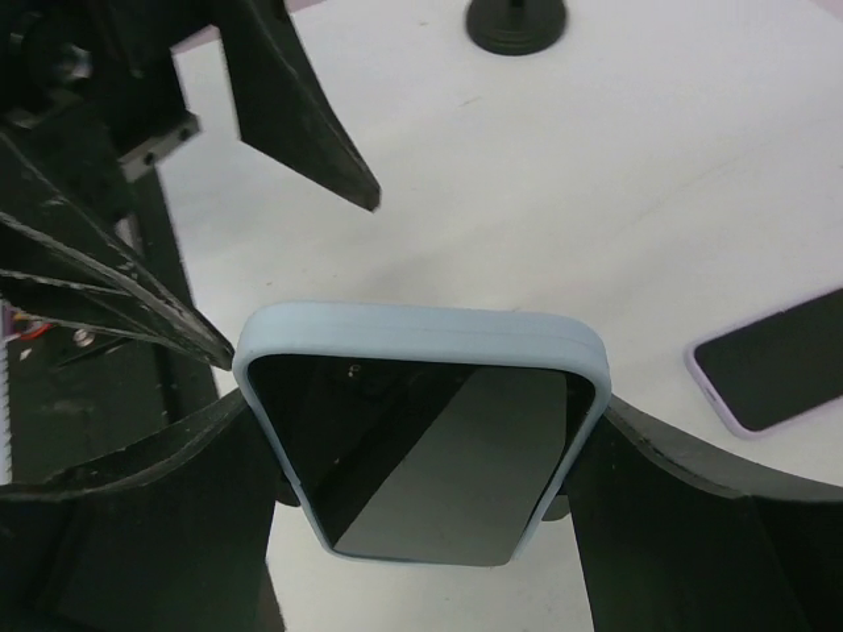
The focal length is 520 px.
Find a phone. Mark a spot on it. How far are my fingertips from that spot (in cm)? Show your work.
Where the fingertips would meet: at (423, 378), depth ≈ 14.9 cm
Phone: at (768, 371), depth ≈ 35.7 cm
Forward = object depth - fingertip depth = 35.7 - 14.9 = 20.8 cm
Right of the fingertips ≈ 24.0 cm
Down from the fingertips ≈ 2.0 cm
Total distance = sqrt(forward^2 + right^2 + down^2) = sqrt(20.8^2 + 24.0^2 + 2.0^2) = 31.8 cm
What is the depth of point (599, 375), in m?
0.096
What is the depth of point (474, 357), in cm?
9.3
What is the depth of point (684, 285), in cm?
40.3
